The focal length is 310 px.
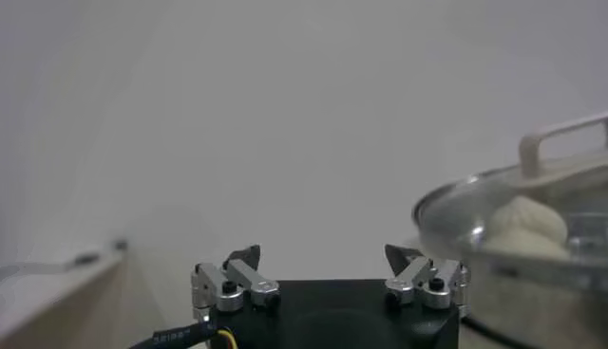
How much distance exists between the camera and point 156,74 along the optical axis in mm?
571

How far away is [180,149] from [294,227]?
263mm

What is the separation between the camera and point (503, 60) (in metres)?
0.566

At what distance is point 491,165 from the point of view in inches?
23.22

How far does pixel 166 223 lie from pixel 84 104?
0.268m

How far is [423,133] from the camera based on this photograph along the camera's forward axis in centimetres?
58.7

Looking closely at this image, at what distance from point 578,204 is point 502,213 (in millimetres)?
80

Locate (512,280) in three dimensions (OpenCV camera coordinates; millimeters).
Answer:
(133, 66, 200)

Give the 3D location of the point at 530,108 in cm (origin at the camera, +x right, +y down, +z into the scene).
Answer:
(41.7, -12.9, 57.7)

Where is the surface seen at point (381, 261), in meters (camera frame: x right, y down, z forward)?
(0.147, 0.165, 0.615)

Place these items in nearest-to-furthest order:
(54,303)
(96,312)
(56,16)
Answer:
(54,303) → (56,16) → (96,312)

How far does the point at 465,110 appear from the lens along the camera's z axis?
0.579 meters

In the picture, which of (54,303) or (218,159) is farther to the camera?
(218,159)

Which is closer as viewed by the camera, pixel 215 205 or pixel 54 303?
pixel 54 303

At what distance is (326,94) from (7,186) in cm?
63.0

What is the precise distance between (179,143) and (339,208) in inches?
12.92

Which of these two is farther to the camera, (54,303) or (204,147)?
(204,147)

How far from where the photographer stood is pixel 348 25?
561 millimetres

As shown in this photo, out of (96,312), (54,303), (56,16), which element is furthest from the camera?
(96,312)

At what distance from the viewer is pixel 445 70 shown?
570mm

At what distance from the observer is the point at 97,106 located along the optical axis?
22.68 inches

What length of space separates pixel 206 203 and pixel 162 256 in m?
0.137

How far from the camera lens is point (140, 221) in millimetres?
601
